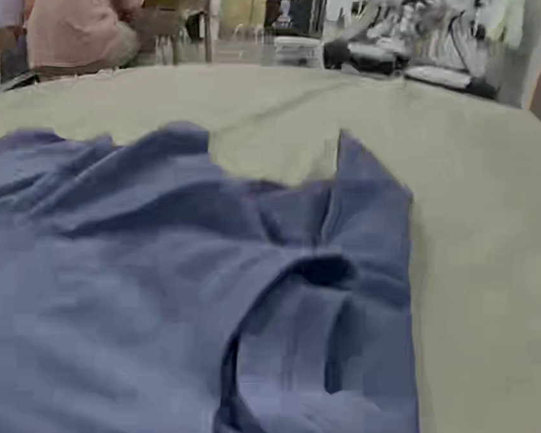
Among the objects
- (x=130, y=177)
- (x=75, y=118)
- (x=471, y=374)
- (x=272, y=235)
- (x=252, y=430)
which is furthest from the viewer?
(x=75, y=118)

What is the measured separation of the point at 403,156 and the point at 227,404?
1.072ft

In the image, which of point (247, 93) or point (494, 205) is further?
point (247, 93)

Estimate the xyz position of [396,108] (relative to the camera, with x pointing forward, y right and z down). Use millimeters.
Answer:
(568, 194, -185)

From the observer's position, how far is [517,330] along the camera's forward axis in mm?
166

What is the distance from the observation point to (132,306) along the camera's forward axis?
6.75 inches

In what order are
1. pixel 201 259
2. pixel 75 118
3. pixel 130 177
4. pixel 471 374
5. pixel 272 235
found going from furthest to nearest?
pixel 75 118 > pixel 130 177 > pixel 272 235 > pixel 201 259 > pixel 471 374

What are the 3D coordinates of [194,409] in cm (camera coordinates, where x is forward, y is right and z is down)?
(12.0, -3.1, 6.8)

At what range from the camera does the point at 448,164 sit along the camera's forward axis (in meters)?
0.374

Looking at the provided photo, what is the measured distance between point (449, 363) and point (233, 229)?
14.9 centimetres

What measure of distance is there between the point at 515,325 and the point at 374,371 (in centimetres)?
10.6

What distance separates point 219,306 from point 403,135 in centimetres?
36.8

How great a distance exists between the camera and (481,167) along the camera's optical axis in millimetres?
379

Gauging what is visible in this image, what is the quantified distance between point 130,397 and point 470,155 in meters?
0.442

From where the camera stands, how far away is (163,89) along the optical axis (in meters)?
0.622

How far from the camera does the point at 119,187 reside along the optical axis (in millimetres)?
267

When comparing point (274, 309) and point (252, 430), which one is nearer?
point (252, 430)

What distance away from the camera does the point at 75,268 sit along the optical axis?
0.654 feet

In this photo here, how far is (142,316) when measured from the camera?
0.547 feet

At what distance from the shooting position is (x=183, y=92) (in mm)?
591

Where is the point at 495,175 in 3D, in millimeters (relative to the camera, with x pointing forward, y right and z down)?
(365, 250, -60)

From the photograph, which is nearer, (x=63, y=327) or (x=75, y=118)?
(x=63, y=327)

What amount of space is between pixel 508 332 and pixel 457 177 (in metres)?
0.216
